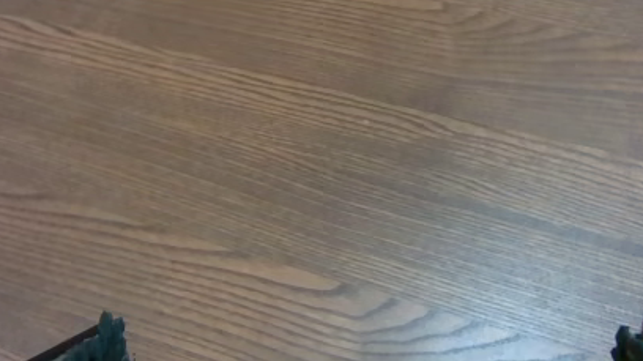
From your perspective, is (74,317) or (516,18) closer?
(74,317)

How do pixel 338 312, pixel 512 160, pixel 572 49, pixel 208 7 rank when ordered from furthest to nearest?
pixel 208 7
pixel 572 49
pixel 512 160
pixel 338 312

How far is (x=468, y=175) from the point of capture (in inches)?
16.12

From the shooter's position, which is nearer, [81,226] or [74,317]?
[74,317]

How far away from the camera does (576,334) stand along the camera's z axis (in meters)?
0.351

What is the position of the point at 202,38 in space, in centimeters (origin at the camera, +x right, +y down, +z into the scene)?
(-11.3, -13.6, 50.3)

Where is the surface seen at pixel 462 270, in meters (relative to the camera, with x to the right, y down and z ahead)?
(0.107, 0.068, 0.381)

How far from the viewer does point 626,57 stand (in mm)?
430

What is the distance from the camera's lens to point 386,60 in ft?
1.523

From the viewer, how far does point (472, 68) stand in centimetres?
44.8

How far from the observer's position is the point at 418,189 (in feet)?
1.349

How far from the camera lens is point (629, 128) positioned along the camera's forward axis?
0.404m

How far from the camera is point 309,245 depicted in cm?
40.7

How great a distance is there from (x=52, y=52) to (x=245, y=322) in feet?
1.091

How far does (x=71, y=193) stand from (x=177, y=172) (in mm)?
91

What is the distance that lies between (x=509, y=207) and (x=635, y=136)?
0.127 metres

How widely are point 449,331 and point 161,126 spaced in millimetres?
301

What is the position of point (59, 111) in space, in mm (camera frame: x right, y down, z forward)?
(-238, -64, 492)

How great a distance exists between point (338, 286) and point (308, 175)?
0.096m

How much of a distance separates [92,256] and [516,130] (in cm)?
36.2

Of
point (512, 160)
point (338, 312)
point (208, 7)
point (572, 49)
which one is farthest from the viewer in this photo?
point (208, 7)

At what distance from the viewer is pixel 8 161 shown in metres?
0.478

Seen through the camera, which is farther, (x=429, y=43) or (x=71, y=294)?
(x=429, y=43)
